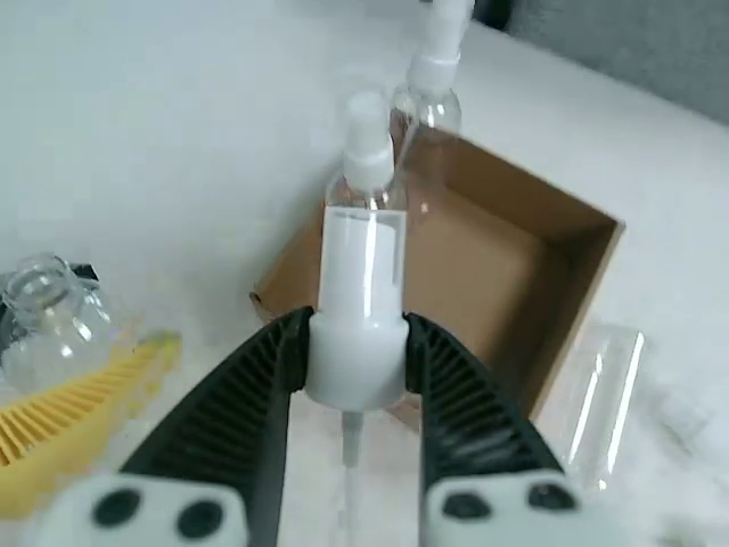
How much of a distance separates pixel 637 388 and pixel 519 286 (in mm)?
96

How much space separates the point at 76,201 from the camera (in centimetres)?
34.7

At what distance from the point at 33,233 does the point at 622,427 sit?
0.393 meters

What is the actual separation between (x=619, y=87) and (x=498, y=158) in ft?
0.668

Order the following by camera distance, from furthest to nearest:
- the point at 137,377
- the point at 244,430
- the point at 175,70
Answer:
1. the point at 175,70
2. the point at 137,377
3. the point at 244,430

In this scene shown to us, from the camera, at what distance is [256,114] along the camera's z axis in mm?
399

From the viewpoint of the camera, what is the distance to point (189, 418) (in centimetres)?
9.5

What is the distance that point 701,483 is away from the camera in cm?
29.5

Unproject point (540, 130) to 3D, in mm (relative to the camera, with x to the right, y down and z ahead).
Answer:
(136, -116, 418)

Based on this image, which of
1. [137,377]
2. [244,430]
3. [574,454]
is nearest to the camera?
[244,430]

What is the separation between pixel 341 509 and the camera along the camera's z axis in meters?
0.273

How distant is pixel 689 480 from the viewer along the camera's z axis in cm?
29.6

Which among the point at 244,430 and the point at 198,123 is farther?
the point at 198,123

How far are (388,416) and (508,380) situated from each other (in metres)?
0.085

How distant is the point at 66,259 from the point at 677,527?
0.401 m

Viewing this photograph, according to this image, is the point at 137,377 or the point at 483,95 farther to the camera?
the point at 483,95

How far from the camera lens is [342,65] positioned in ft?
1.402

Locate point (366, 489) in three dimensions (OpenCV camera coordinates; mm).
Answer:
(-3, 116, 278)

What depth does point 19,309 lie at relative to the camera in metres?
0.179

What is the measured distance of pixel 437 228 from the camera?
0.374 meters

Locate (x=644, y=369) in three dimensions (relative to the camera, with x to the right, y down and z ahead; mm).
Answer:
(177, 62, 336)

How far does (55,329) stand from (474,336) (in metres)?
0.240
